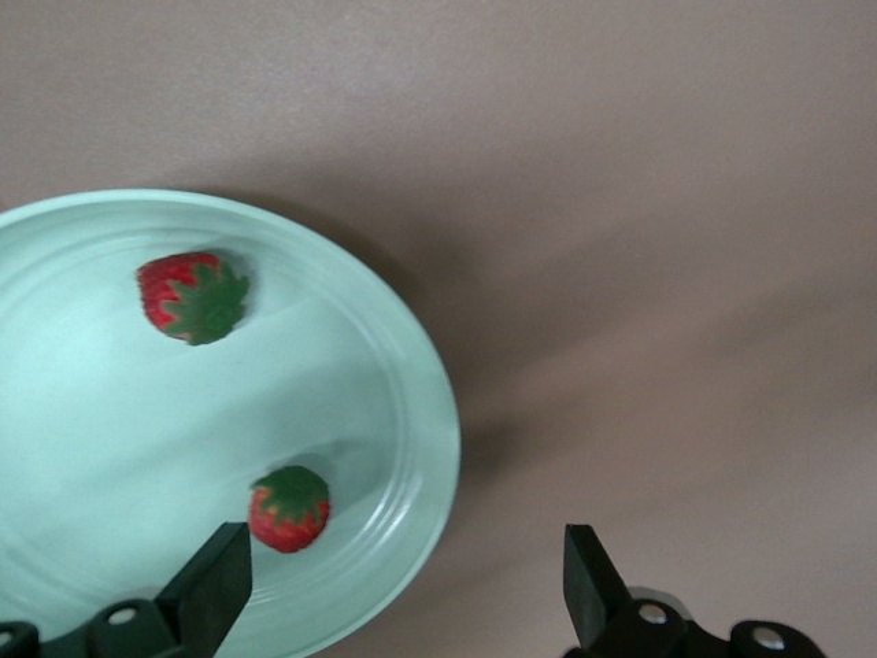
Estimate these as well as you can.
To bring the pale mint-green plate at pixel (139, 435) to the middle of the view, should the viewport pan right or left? left
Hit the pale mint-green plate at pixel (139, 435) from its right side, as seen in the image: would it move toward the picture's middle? no
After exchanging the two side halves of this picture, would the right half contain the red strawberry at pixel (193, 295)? yes
